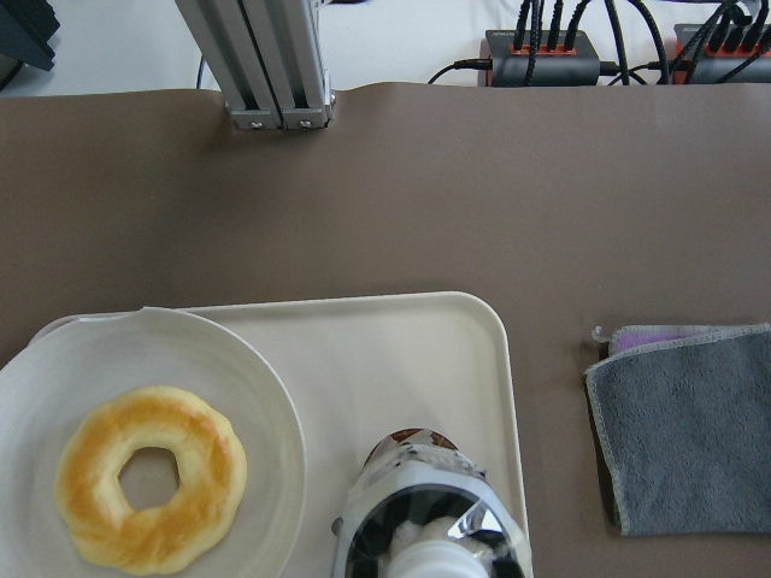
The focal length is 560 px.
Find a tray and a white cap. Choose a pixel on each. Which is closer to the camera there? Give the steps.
Tray: pixel (370, 367), depth ≈ 36.0 cm
White cap: pixel (431, 559), depth ≈ 15.1 cm
Comparison: 15.1 < 36.0
Answer: white cap
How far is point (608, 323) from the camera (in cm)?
36.9
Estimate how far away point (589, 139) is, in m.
0.394
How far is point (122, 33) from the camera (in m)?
0.521
